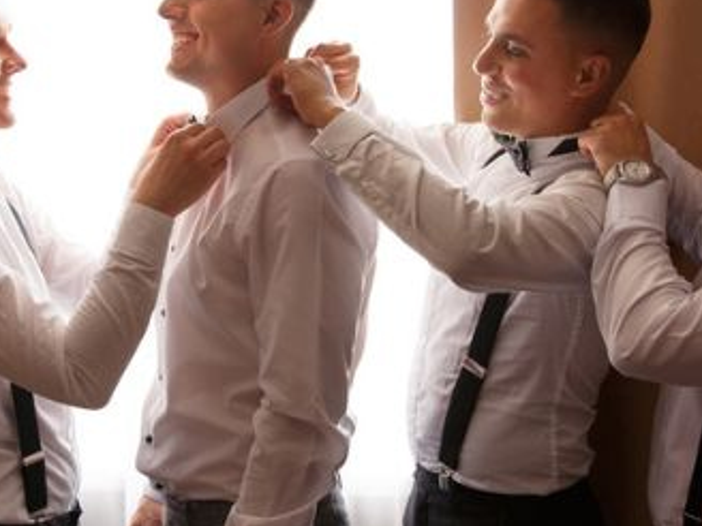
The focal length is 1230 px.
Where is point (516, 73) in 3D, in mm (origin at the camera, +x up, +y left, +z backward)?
(326, -283, -2194)

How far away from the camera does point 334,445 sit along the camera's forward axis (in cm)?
182

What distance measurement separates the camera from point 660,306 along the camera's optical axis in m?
1.85

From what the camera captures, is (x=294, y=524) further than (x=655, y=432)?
No

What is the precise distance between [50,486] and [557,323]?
90cm

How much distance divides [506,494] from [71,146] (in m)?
1.19

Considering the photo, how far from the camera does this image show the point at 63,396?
1.84 metres

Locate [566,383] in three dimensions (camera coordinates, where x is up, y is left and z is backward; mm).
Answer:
(-208, -366, -2163)

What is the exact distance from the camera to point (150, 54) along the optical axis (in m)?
2.63

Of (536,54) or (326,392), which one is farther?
(536,54)

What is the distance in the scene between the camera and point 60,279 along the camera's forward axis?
2.24 m

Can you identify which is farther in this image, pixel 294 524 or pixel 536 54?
pixel 536 54

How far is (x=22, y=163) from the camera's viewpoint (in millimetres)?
2618

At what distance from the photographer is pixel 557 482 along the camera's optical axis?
2.17 m

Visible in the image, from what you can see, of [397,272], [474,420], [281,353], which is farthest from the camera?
[397,272]

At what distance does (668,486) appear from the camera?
82.2 inches

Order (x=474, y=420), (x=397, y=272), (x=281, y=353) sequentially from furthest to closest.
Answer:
1. (x=397, y=272)
2. (x=474, y=420)
3. (x=281, y=353)

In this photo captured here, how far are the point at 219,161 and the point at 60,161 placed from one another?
0.86m

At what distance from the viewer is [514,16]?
219 cm

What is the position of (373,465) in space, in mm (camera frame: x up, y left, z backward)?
(-439, -48, -2683)

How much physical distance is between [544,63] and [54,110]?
1063mm

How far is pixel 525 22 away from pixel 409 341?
791mm

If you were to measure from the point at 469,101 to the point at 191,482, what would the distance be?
1088 millimetres
